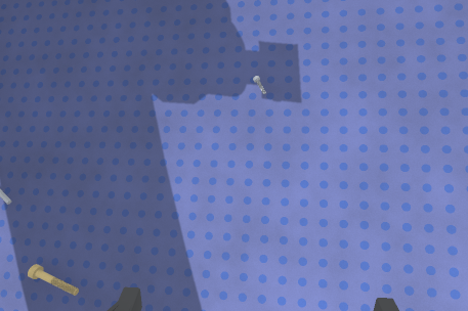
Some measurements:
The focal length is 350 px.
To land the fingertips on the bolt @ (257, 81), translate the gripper zero inches to the right, two inches up and eight inches forward.
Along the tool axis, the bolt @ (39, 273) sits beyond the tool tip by five inches.
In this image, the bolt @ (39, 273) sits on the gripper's left.
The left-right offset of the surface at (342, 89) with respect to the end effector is three inches to the right.
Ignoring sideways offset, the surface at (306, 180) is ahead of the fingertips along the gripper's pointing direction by six inches.
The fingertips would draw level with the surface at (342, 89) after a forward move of eight inches.
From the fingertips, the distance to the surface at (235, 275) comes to six inches.
